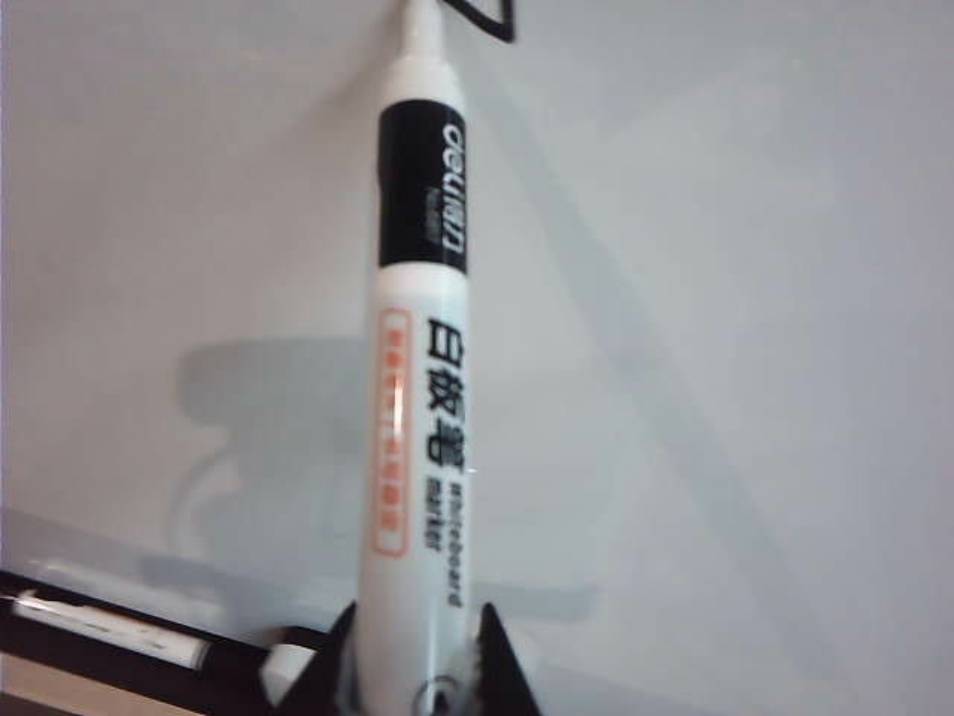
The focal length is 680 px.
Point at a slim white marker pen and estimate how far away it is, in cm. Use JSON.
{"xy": [412, 645], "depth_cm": 8.3}
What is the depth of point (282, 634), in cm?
34.5
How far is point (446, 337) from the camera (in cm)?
10.1
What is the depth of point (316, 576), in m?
0.294
